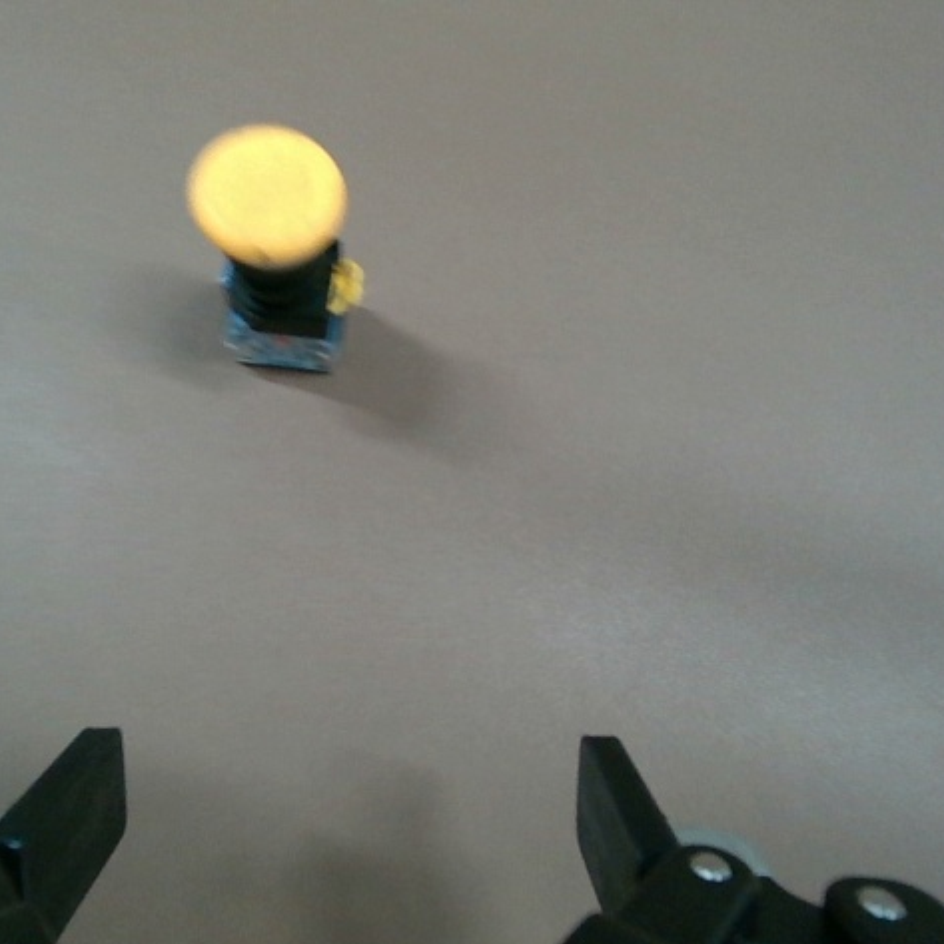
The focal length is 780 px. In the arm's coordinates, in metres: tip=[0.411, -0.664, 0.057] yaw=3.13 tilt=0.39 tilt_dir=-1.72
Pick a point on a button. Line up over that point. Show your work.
Button: at (276, 240)
Going straight down, the gripper lands at: (355, 766)
Gap right in the image ≈ -0.018 m
Gap up in the image ≈ 0.124 m
Image right, in the arm's axes = (cos(yaw), sin(yaw)) = (cos(3.13), sin(3.13)) = (-1.000, 0.012)
Image up, in the arm's axes = (-sin(yaw), cos(yaw)) = (-0.012, -1.000)
Move = gap right × image right + gap up × image up = -0.018 × (-1.000, 0.012) + 0.124 × (-0.012, -1.000) = (0.017, -0.124) m
New position = tip + move = (0.411, -0.664) + (0.017, -0.124) = (0.428, -0.788) m
Length of the move = √(0.017² + (-0.124)²) = 0.125 m
Lined up before the move (within 0.02 m)? 0.125 ≥ 0.02, so no
